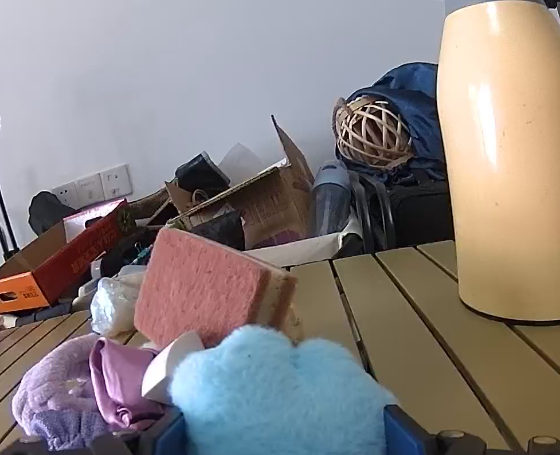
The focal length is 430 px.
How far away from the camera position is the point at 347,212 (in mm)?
742

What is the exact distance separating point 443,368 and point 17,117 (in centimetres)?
138.6

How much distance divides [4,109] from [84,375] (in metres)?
1.272

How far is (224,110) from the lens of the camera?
1.148 meters

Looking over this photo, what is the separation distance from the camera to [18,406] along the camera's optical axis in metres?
0.237

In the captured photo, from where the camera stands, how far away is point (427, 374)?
25.4 cm

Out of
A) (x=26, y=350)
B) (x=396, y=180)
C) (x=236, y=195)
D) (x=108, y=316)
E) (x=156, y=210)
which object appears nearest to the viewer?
(x=108, y=316)

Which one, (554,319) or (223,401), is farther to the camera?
(554,319)

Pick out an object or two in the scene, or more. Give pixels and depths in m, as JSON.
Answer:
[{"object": "tall yellow thermos", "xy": [523, 138], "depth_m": 0.263}, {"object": "fluffy blue plush", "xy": [281, 420], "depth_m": 0.113}, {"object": "slatted table", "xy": [545, 385], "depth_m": 0.205}]

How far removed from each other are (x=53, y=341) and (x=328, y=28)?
1.032m

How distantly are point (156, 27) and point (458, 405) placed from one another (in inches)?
48.55

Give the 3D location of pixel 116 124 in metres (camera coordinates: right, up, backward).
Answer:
(-0.471, 0.315, -1.158)

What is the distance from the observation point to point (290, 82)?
113.3 centimetres

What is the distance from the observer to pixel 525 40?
0.254 m

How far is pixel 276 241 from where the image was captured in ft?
2.482

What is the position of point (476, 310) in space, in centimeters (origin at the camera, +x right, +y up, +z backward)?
(16.7, -6.6, -33.0)

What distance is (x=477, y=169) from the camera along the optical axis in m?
0.298

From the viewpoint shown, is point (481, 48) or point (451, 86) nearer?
point (481, 48)
